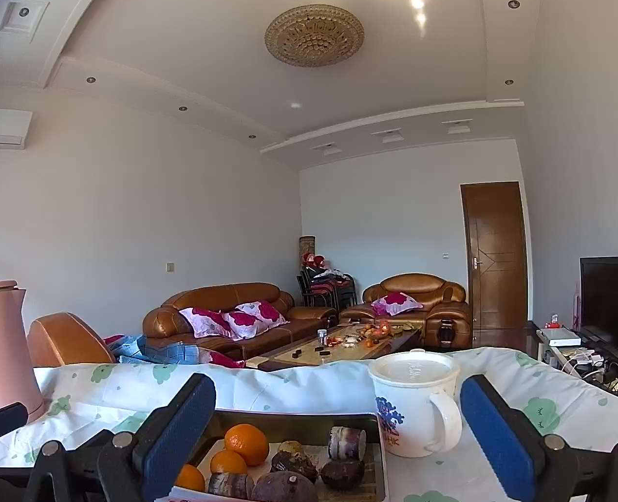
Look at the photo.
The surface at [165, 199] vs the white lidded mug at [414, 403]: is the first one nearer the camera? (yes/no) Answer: no
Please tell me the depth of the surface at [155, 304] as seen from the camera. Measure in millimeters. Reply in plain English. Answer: The estimated depth of the surface at [155, 304] from the camera is 2661mm.
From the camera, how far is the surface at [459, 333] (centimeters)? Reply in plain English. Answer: The surface at [459, 333] is at a depth of 279.2cm.
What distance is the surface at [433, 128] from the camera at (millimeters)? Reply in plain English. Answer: The camera is separated from the surface at [433, 128] by 3599mm.
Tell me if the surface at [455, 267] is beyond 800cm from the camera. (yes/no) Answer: no
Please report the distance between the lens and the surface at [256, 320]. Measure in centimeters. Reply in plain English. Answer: The range from the camera to the surface at [256, 320] is 288.7cm.
